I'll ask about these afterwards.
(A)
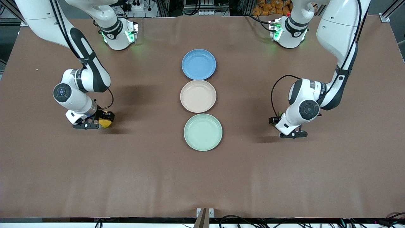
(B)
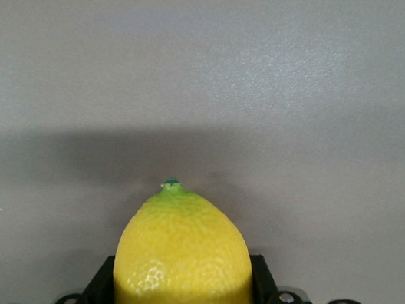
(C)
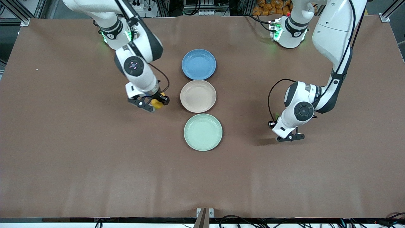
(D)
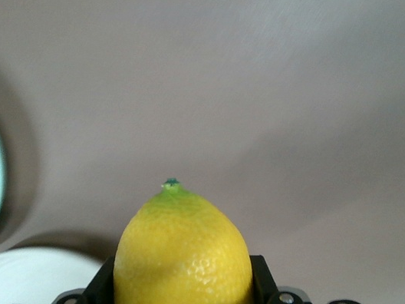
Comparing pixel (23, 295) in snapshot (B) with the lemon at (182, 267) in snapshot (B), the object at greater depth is pixel (23, 295) in snapshot (B).
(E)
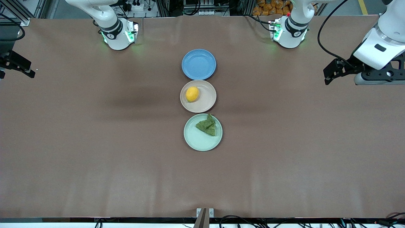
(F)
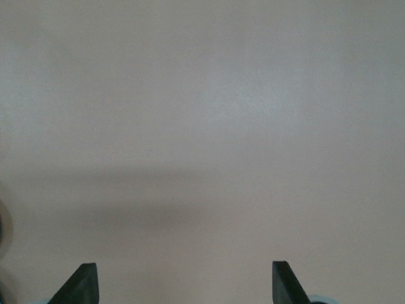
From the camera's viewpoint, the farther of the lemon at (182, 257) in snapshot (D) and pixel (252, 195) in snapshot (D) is pixel (252, 195) in snapshot (D).
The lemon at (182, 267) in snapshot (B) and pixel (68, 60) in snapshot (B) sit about 10.9 centimeters from each other.
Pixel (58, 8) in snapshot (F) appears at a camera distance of 58.9 centimeters.
